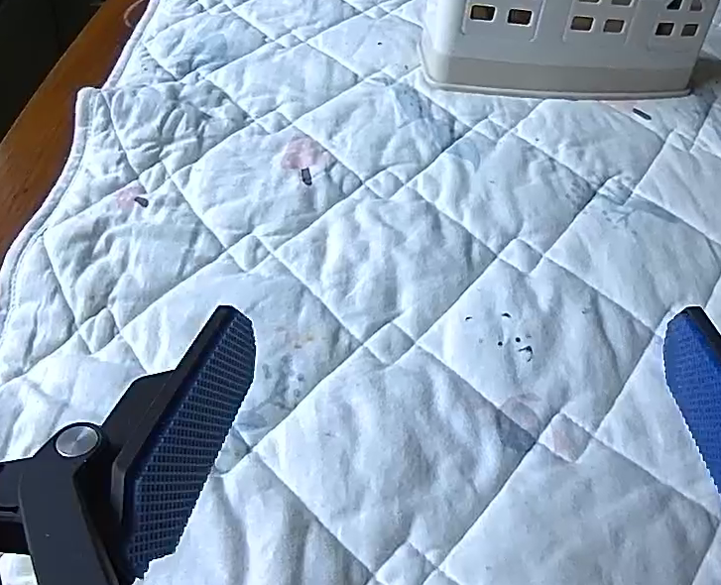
what is distance of pixel (122,73) to the camera
a: 36.0 cm
b: 20.7 cm

a: 36.0 cm

Estimate, in the real 3D scene, the distance from pixel (122,73) to pixel (28,156).
a: 21.3 cm
b: 13.7 cm
c: 8.8 cm
d: 33.2 cm

c: 8.8 cm

whether pixel (214,220) is farther from the viewer than pixel (617,408)
a: No
b: Yes

b: Yes

